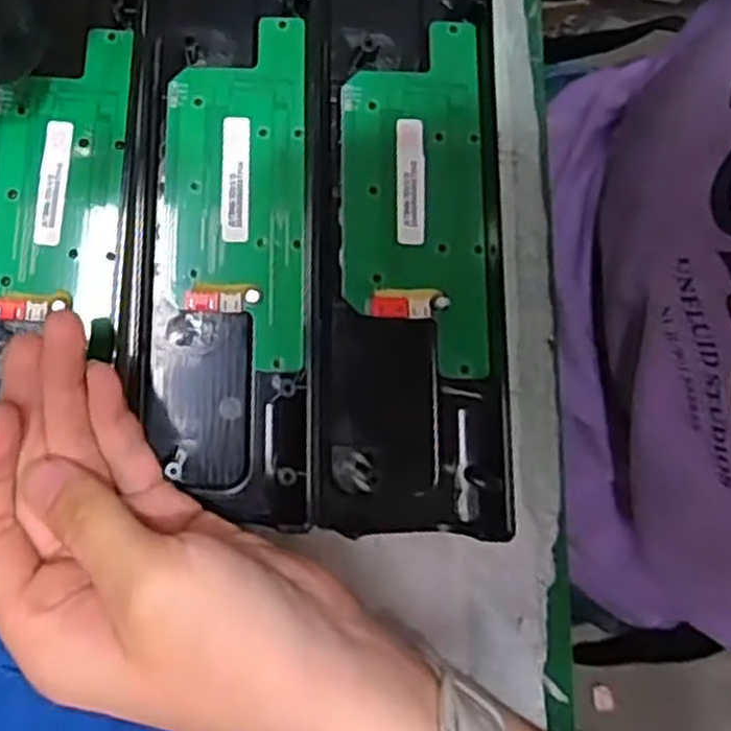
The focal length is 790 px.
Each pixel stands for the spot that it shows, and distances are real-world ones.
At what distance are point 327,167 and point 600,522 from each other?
23.3 centimetres

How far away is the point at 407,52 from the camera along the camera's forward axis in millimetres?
313

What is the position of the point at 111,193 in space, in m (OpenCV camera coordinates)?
(-0.099, -0.067, 0.291)

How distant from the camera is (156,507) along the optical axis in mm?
257

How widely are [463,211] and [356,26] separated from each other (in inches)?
3.39

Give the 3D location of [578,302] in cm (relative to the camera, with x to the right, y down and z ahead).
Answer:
(9.8, -3.5, 40.9)

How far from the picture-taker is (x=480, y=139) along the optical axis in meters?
0.314

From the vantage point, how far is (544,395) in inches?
13.12

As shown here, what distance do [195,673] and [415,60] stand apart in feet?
0.759

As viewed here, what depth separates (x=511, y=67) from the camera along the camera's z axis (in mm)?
328

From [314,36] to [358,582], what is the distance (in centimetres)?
20.8

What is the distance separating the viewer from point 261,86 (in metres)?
0.296

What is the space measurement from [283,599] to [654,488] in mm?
177

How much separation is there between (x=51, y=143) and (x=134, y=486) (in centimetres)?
13.3

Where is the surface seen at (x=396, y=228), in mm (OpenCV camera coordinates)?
(10, -54, 306)

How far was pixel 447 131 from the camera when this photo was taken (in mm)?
309

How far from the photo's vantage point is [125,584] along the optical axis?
0.683ft

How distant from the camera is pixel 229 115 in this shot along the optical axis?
29.4 cm
